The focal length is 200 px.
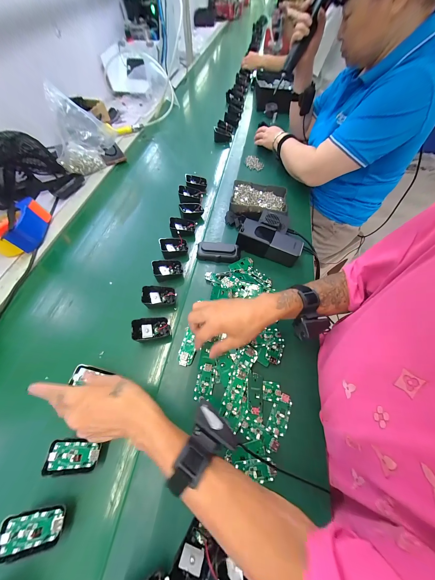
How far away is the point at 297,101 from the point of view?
26.11 inches

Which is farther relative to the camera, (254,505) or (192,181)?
(192,181)

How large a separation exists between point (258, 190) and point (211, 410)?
0.591m

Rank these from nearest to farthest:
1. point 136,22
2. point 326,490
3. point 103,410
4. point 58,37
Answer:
1. point 103,410
2. point 326,490
3. point 58,37
4. point 136,22

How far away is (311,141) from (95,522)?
1.090m

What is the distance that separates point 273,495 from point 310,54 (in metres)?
1.007

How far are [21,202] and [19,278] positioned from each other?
0.660ft

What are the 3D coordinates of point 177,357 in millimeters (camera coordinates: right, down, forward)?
(-76, 129, 370)

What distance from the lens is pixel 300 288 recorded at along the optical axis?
33.8 centimetres

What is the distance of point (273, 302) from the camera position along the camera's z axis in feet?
1.032

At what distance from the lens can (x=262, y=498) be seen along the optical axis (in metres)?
0.215

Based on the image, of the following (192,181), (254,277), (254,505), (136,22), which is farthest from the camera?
(136,22)

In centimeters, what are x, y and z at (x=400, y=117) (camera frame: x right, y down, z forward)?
(43.1, -40.6, 46.0)

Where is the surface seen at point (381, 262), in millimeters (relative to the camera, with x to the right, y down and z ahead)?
(246, -41, 292)

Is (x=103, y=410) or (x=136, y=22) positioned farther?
(x=136, y=22)

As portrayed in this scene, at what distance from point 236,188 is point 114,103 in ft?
3.162

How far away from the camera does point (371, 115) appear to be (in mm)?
482

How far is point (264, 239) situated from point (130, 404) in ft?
1.341

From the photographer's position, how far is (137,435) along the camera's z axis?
9.63 inches

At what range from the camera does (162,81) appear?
91.2 cm

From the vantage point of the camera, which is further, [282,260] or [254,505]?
[282,260]

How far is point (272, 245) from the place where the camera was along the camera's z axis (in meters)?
0.466

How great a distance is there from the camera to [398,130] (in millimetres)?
472
